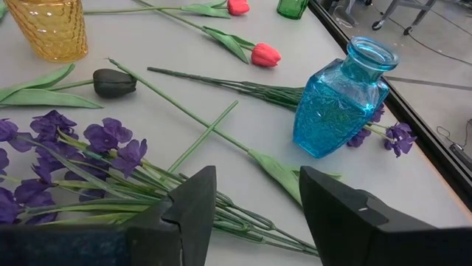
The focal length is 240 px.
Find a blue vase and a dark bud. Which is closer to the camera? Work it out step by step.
Blue vase: at (346, 91), depth ≈ 21.2 cm
Dark bud: at (113, 83), depth ≈ 25.9 cm
Comparison: 21.2 < 25.9
Answer: blue vase
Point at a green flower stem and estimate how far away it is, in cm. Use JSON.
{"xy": [158, 91], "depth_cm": 28.0}
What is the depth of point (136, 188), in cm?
18.4
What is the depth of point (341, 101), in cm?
21.4
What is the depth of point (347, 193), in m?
0.08
